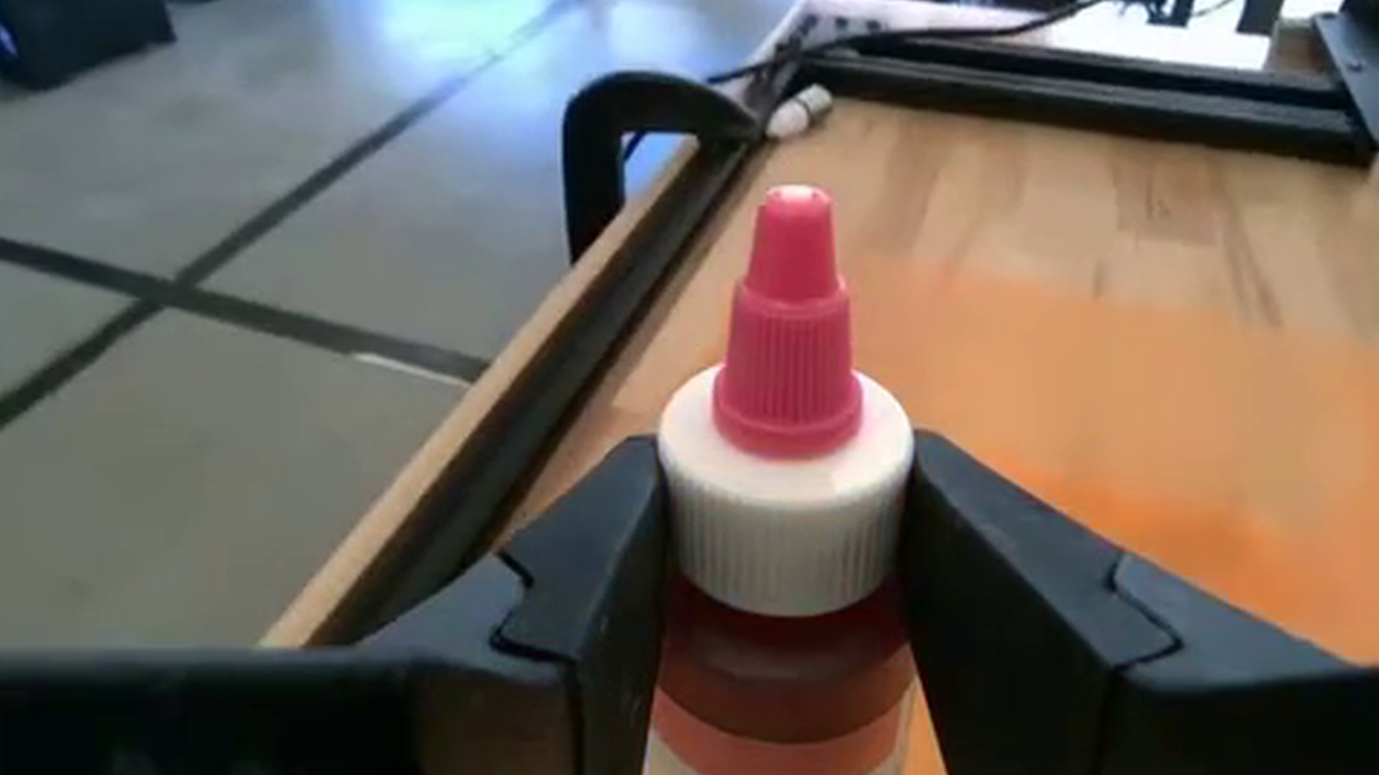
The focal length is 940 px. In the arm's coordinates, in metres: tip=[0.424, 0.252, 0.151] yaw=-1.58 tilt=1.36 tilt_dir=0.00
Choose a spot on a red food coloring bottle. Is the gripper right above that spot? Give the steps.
Red food coloring bottle: at (782, 516)
Going straight down, the gripper lands at: (789, 482)
Offset right in the picture ≈ -0.002 m
Offset up in the picture ≈ -0.017 m
Picture right, in the arm's axes = (cos(yaw), sin(yaw)) = (cos(-1.58), sin(-1.58)) = (-0.009, -1.000)
Picture up, in the arm's axes = (-sin(yaw), cos(yaw)) = (1.000, -0.009)
Move = offset right × picture right + offset up × picture up = -0.002 × (-0.009, -1.000) + (-0.017) × (1.000, -0.009) = (-0.017, 0.002) m
Goal = tip + move = (0.424, 0.252) + (-0.017, 0.002) = (0.407, 0.254) m
Length of the move = √((-0.017)² + 0.002²) = 0.017 m
Lined up (within 0.02 m)? 0.017 < 0.02, so yes
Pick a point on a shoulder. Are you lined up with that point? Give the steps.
Shoulder: at (770, 614)
Going straight down, the gripper lands at: (789, 482)
Offset right in the picture ≈ -0.003 m
Offset up in the picture ≈ -0.018 m
Picture right, in the arm's axes = (cos(yaw), sin(yaw)) = (cos(-1.58), sin(-1.58)) = (-0.009, -1.000)
Picture up, in the arm's axes = (-sin(yaw), cos(yaw)) = (1.000, -0.009)
Move = offset right × picture right + offset up × picture up = -0.003 × (-0.009, -1.000) + (-0.018) × (1.000, -0.009) = (-0.018, 0.003) m
Goal = tip + move = (0.424, 0.252) + (-0.018, 0.003) = (0.406, 0.255) m
Length of the move = √((-0.018)² + 0.003²) = 0.018 m
Lined up (within 0.02 m)? 0.018 < 0.02, so yes
